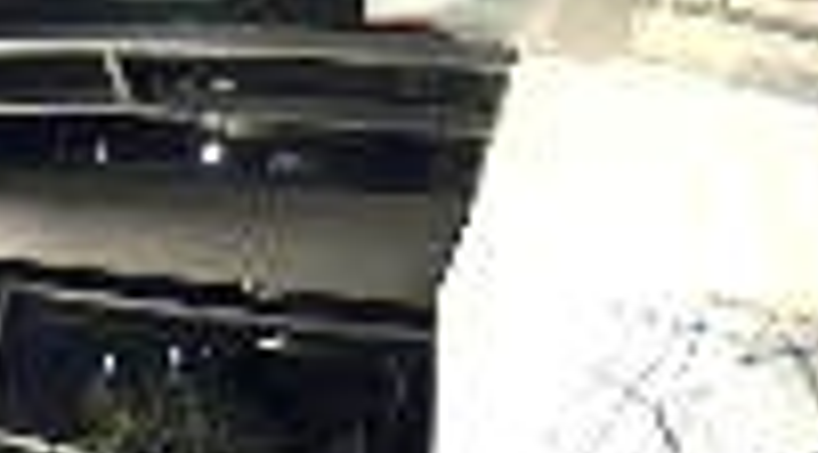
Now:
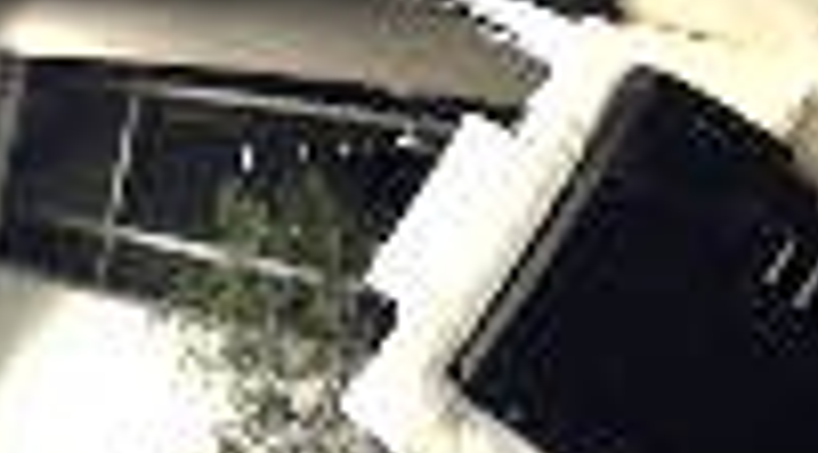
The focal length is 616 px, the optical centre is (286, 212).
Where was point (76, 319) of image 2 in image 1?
out of view
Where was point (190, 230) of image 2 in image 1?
[55, 432]
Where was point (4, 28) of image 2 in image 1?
out of view
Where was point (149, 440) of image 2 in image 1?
out of view
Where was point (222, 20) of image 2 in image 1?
[91, 221]
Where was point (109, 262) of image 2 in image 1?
out of view
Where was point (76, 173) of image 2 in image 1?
out of view
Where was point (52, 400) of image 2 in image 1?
out of view
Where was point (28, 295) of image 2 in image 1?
out of view
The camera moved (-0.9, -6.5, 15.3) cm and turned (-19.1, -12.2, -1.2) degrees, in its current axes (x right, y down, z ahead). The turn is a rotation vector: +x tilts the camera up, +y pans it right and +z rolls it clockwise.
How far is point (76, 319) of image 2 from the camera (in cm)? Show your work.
In image 1: out of view, so can't triangulate
Depth by eye: about 404.5 cm
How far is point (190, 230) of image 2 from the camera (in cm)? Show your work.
In image 1: (55, 432)
Lens distortion: too large to triangulate
Depth by eye: about 447.3 cm
